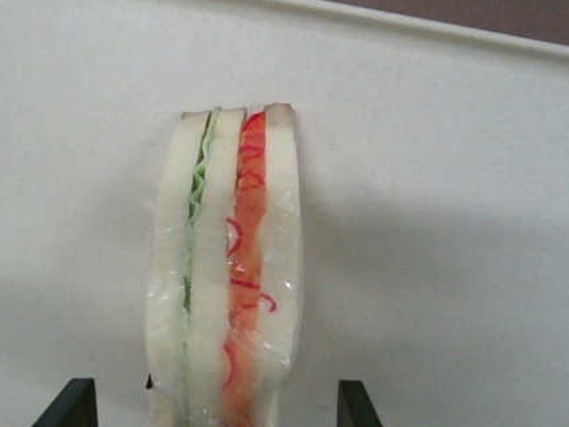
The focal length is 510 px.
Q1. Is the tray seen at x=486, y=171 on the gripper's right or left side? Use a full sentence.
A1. To reach the tray seen at x=486, y=171, the hand has to go right.

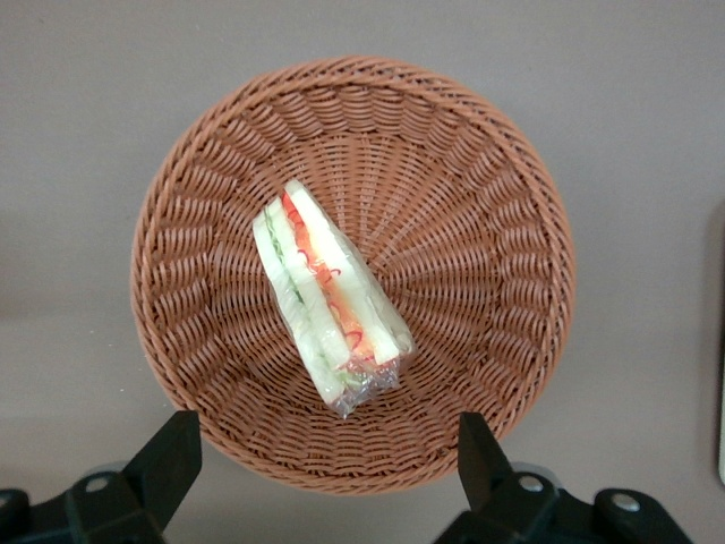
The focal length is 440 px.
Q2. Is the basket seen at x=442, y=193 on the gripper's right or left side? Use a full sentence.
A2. To reach the basket seen at x=442, y=193, the hand has to go right.

